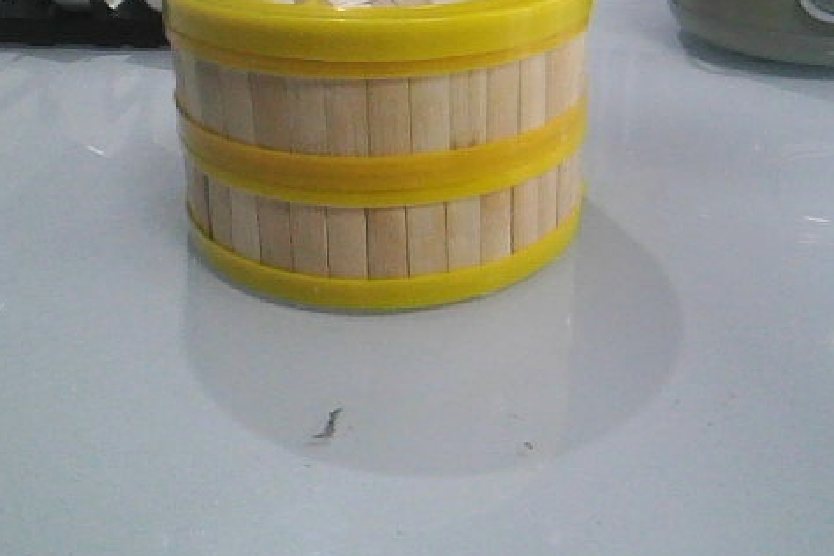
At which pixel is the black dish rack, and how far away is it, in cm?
(0, 2), 84.7 cm
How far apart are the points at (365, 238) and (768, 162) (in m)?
0.296
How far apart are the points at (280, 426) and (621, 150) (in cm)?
31.5
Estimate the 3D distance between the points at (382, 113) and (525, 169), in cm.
7.6
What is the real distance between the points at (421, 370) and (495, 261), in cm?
6.6
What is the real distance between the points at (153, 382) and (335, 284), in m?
0.087
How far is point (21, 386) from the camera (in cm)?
35.9
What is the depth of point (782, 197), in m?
0.511
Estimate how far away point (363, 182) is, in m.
0.376
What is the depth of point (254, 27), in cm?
35.9
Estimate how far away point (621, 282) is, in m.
0.428
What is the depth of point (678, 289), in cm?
42.3
